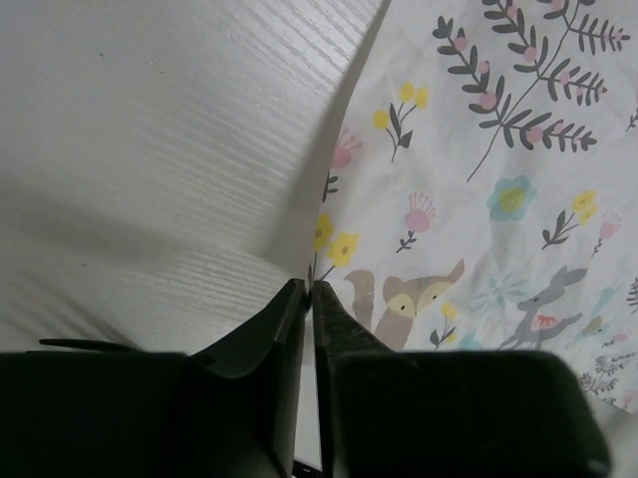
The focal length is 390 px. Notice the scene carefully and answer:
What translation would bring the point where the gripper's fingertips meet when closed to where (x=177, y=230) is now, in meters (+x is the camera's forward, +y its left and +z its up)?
(-0.003, 0.048, 0.021)

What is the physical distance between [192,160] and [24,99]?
5.0 cm

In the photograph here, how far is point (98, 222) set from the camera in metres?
0.133

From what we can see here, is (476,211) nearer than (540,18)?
No

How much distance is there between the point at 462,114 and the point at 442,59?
0.027 m

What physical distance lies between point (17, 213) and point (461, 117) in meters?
0.174

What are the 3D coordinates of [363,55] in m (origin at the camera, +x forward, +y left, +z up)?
(0.147, -0.016, 0.072)

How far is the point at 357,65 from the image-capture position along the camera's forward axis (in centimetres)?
14.8

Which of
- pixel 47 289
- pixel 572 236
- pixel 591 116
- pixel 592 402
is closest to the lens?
pixel 592 402

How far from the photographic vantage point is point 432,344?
242 millimetres

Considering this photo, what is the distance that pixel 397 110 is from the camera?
0.161 meters

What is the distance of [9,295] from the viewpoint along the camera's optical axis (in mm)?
131

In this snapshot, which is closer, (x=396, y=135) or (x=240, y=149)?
(x=240, y=149)

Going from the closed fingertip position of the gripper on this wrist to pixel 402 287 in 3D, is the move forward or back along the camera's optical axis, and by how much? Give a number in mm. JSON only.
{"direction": "forward", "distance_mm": 59}

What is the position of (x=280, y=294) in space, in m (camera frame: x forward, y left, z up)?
(0.131, 0.014, -0.017)

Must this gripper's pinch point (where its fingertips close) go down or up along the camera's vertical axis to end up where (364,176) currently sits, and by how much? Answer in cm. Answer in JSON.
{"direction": "up", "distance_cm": 4.5}

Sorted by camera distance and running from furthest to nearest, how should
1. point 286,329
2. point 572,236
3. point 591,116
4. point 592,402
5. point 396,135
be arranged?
point 572,236 > point 591,116 > point 396,135 > point 286,329 > point 592,402

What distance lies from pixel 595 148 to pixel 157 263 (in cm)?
22.8

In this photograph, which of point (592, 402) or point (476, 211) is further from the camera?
point (476, 211)

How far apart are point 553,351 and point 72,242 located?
0.343 metres

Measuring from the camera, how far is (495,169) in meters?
0.197

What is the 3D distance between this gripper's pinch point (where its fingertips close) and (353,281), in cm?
4.8

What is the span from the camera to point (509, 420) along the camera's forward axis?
3.0 cm

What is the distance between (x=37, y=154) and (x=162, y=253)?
5.0 centimetres

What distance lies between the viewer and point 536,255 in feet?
0.775

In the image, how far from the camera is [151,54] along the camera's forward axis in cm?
12.0

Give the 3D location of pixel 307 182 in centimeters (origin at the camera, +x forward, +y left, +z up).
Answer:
(16.0, 0.6, 2.5)
